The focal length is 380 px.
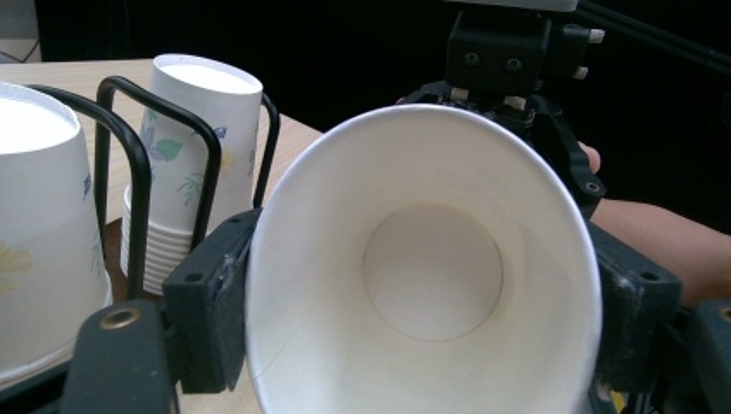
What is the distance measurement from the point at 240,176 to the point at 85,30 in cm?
130.3

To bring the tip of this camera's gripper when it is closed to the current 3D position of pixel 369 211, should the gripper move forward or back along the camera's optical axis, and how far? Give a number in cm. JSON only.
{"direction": "back", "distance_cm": 1.7}

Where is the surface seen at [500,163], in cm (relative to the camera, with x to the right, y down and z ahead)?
(2.7, -0.9, 7.5)

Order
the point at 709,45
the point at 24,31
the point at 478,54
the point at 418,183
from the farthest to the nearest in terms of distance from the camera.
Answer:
1. the point at 24,31
2. the point at 709,45
3. the point at 478,54
4. the point at 418,183

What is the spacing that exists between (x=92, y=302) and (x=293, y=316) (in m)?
0.11

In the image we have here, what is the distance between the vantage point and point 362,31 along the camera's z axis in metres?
0.90

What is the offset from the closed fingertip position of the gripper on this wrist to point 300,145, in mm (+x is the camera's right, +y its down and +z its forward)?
(-100, -93, 408)

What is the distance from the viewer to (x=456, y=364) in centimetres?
9.4

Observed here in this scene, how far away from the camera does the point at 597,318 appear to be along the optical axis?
0.204 feet

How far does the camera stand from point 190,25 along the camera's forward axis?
102.3 cm

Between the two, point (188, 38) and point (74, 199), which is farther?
point (188, 38)

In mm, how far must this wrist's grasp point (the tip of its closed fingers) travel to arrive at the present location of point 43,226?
108

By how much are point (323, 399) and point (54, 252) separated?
0.10 metres

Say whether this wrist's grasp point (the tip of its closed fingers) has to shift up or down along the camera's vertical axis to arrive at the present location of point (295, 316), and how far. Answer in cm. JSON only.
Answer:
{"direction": "down", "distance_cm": 1.7}

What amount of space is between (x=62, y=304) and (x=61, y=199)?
4.0 cm

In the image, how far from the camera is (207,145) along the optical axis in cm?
17.2

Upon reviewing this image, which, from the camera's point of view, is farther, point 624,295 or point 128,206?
point 128,206

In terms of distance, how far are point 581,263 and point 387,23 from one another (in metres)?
0.92

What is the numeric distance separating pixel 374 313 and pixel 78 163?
0.11 metres

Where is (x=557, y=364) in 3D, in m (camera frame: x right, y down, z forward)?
(0.036, 0.030, 0.070)

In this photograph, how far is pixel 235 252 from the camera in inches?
2.85

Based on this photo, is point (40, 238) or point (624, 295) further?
point (40, 238)

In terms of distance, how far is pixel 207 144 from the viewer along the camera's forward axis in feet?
0.56

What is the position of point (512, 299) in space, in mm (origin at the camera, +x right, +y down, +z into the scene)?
(36, 23, 92)

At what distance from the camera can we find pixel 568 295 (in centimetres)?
7.1

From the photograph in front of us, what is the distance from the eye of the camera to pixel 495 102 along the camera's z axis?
0.639ft

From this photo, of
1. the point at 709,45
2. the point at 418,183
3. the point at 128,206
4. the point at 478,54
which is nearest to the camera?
the point at 418,183
